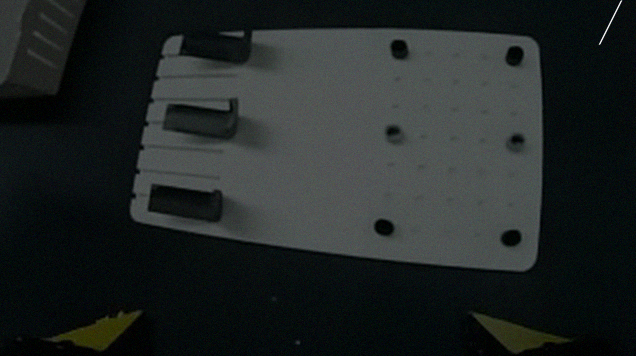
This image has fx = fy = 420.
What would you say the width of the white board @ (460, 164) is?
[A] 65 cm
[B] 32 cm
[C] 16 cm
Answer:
C
